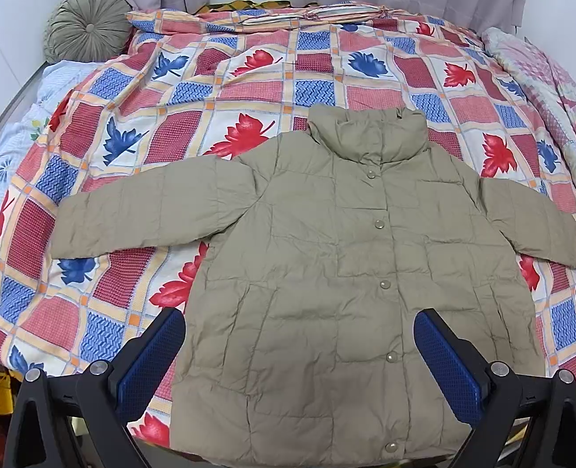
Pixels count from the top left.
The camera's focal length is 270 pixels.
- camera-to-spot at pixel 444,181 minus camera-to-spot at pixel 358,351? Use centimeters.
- 13.1cm
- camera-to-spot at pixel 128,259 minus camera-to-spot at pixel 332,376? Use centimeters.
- 12.4cm
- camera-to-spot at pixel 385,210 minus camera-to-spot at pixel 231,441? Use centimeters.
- 17.4cm
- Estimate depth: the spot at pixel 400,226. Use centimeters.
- 42.0cm
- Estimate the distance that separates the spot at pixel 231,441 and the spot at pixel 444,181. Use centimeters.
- 54.5cm
